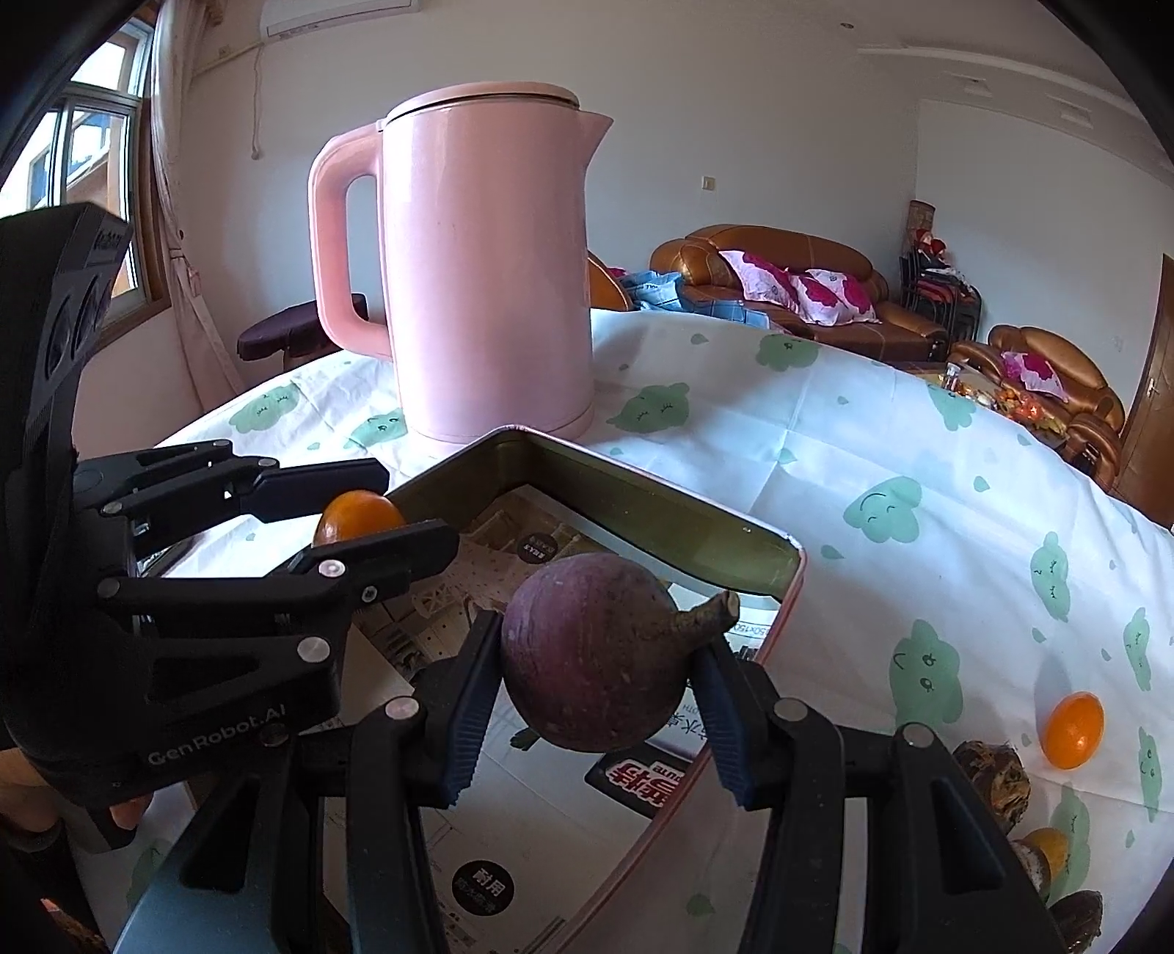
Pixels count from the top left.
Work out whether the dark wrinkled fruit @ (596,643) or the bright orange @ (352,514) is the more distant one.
the bright orange
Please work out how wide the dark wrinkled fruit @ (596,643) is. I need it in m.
0.045 metres
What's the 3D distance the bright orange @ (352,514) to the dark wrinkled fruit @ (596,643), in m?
0.088 metres
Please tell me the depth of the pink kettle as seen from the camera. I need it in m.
0.177 metres
